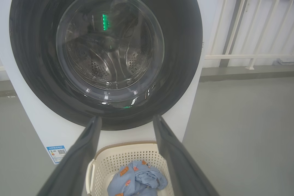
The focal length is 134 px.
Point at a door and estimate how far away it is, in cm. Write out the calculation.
Position in the image: (38, 82)
Opposite edges: (17, 65), (197, 65)
Span in pixels = 197 - 17 = 180 px
Physical span ≈ 45.2 cm
Distance from the camera = focal length · physical span / span in pixels = 134 · 45.2 / 180 = 33.6 cm
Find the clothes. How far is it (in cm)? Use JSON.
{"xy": [137, 179], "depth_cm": 40.4}
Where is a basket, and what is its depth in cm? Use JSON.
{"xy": [120, 155], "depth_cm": 50.4}
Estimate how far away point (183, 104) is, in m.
0.480
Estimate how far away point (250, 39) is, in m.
1.218
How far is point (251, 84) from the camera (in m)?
1.165
